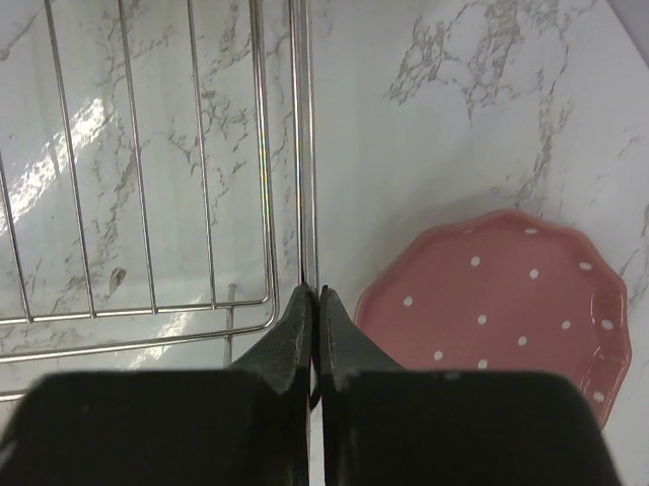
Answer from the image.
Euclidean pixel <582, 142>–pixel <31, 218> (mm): 327
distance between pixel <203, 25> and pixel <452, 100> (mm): 144
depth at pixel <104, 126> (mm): 204
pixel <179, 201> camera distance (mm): 217
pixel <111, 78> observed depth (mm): 200
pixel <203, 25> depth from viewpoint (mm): 203
